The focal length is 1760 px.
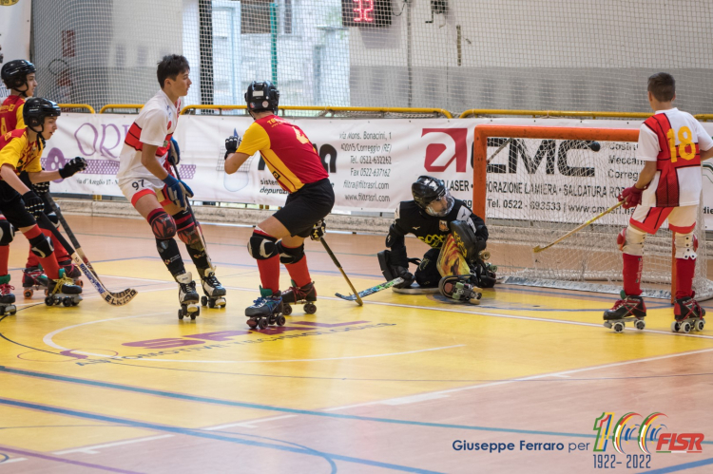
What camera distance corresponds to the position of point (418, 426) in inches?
293

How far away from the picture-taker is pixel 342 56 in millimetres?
26263

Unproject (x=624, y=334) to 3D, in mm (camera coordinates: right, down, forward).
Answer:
(1766, 646, 11590)

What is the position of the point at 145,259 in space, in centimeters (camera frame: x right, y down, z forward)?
(-225, 24, 1873)

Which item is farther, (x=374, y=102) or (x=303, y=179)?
(x=374, y=102)

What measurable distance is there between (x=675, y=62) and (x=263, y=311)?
11608 mm

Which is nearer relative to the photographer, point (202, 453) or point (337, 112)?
point (202, 453)

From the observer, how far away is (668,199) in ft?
36.9

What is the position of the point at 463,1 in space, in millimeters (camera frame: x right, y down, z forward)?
(1503, -3313, 24686)

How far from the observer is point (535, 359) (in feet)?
33.3

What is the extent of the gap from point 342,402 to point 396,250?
6782 millimetres

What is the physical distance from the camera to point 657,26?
73.6 feet

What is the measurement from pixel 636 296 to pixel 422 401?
377 cm

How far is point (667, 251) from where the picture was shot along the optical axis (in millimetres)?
17296

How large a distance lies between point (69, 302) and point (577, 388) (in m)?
5.93

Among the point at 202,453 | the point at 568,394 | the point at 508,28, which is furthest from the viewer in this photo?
the point at 508,28

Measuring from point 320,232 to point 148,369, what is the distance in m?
3.29

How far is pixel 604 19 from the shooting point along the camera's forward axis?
23.0 m

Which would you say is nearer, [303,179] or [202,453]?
[202,453]

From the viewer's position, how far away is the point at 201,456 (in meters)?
6.71

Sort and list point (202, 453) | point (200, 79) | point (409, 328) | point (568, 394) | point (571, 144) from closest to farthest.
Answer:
1. point (202, 453)
2. point (568, 394)
3. point (409, 328)
4. point (571, 144)
5. point (200, 79)

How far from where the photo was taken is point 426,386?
8889 mm

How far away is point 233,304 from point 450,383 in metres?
5.08
